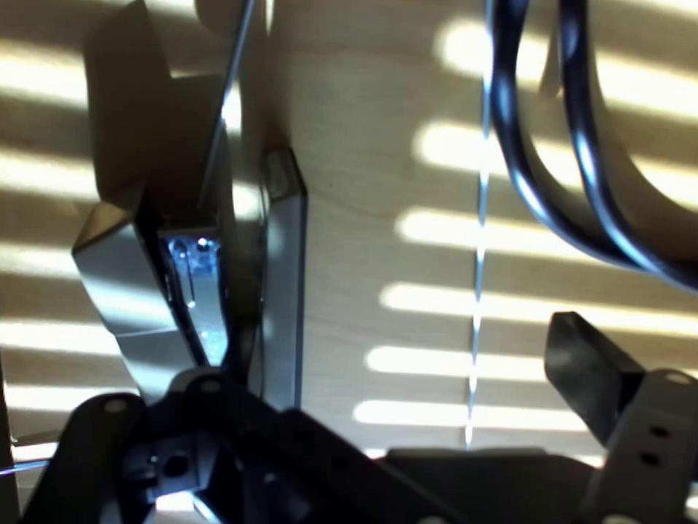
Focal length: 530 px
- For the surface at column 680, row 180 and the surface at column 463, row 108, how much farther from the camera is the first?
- about 34 mm
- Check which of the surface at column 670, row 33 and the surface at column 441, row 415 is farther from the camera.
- the surface at column 441, row 415
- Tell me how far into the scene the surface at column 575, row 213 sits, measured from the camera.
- about 202 mm
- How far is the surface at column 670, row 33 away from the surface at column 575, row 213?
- about 62 mm
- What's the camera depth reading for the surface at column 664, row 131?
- about 194 mm
